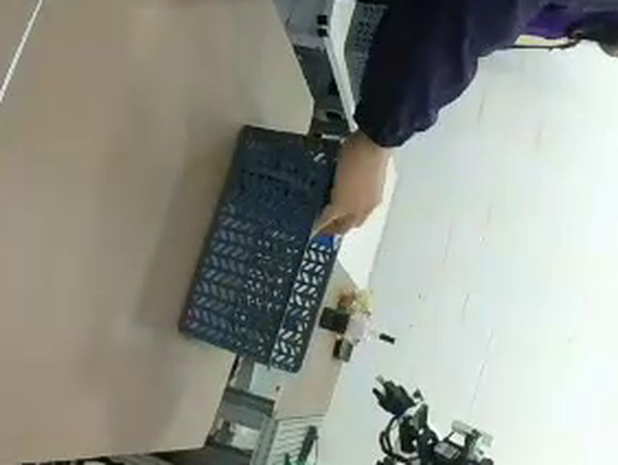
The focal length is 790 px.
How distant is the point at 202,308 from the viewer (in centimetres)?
93.0

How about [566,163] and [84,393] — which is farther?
[566,163]

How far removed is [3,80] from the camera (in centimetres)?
49.7

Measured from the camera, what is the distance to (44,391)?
664 millimetres

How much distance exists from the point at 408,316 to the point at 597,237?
1213 millimetres

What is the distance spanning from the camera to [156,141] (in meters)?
0.76

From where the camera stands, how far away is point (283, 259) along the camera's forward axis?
2.982 ft

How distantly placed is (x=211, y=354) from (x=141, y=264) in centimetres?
33.7

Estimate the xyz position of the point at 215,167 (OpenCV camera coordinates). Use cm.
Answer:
(-10.8, -7.6, 92.5)

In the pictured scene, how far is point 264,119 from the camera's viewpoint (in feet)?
3.46

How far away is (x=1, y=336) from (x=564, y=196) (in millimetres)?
4397

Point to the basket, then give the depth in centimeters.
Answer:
[253,257], 92.5 centimeters

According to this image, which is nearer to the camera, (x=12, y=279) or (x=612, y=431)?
(x=12, y=279)

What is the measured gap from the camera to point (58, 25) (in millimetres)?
541

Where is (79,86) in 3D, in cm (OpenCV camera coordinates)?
(-17.5, -11.5, 59.2)

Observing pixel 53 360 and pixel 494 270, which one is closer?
pixel 53 360

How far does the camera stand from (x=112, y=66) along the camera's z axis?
2.079 ft

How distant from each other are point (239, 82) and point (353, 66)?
647 millimetres
